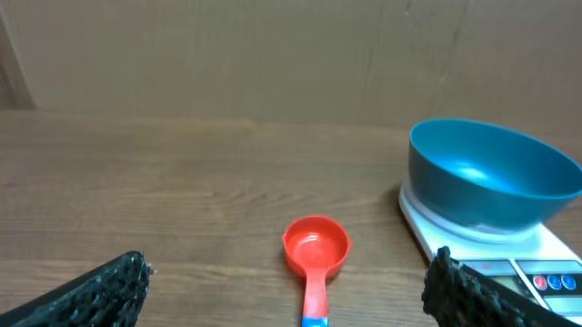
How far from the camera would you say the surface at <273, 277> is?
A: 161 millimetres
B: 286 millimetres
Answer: B
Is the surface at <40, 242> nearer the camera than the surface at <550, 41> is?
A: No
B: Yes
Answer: B
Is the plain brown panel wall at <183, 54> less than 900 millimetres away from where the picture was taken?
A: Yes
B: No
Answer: A
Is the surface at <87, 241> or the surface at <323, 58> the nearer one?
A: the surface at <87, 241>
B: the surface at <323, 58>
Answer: A
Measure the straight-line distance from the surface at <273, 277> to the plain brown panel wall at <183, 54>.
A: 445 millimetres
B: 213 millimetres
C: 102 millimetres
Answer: A
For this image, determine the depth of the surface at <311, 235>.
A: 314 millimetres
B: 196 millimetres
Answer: A
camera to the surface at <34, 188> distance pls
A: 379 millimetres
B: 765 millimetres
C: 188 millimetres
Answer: A
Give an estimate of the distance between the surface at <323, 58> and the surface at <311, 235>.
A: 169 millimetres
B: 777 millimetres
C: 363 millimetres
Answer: C
